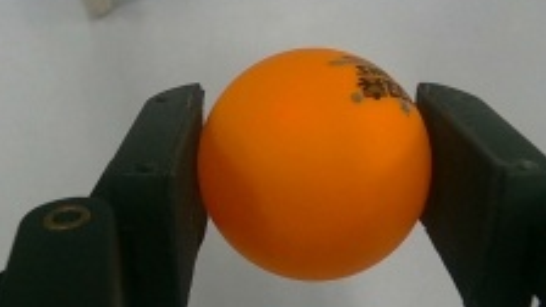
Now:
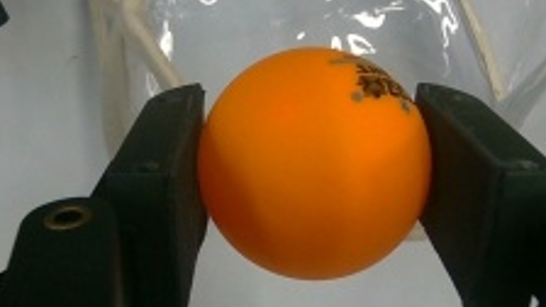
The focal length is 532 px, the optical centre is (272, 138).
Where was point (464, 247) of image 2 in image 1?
on the gripper
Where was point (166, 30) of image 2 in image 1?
out of view
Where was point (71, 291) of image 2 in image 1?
on the gripper
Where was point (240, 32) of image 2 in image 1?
out of view
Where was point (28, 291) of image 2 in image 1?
on the gripper
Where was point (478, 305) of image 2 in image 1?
on the gripper
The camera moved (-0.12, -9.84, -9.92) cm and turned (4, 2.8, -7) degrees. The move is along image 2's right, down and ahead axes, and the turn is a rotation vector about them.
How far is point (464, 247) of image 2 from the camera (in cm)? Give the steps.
Match in image 1: it moves with the camera, so can't triangulate
Estimated depth: about 8.4 cm
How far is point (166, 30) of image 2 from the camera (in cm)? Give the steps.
Match in image 1: out of view, so can't triangulate
Estimated depth: about 36.3 cm
